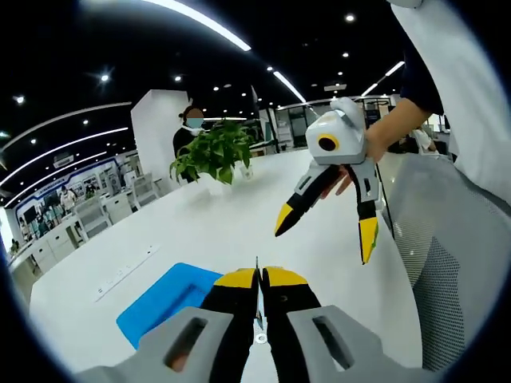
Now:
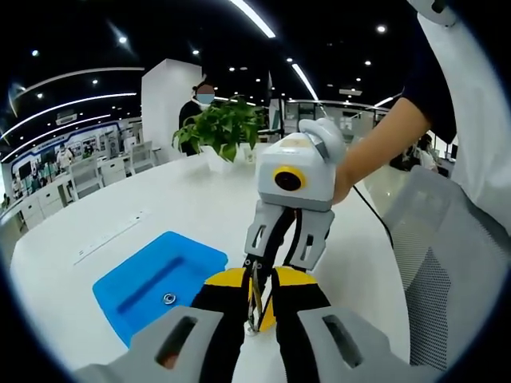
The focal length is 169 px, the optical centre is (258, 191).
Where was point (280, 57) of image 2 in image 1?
[260, 68]
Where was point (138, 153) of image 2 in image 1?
[140, 186]
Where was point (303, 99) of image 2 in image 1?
[291, 104]
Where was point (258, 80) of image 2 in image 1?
[244, 94]
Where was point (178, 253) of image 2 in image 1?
[190, 281]
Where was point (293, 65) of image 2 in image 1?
[274, 72]
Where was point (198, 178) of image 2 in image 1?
[201, 204]
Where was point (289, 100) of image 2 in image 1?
[278, 107]
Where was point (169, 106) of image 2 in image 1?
[162, 135]
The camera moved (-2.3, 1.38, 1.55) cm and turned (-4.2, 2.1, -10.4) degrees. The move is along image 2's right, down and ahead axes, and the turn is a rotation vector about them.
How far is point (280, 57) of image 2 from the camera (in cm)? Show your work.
Same point in image 1: (260, 68)
Lens distortion: too large to triangulate
Depth by eye: about 304.3 cm
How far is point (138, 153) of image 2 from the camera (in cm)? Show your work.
Same point in image 1: (140, 186)
Lens distortion: too large to triangulate
Depth by eye: about 214.8 cm
